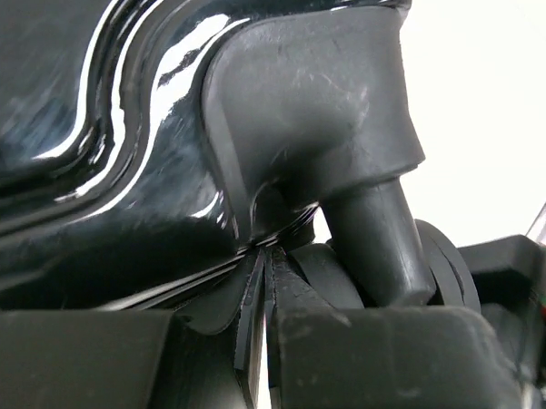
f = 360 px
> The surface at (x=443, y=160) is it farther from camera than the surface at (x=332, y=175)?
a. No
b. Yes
b
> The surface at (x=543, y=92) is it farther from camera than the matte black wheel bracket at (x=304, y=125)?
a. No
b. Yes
b
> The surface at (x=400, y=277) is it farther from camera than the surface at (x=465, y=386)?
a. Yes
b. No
a
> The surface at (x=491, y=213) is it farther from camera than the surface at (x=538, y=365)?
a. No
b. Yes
b
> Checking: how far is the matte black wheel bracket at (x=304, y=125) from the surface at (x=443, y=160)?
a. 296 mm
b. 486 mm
a
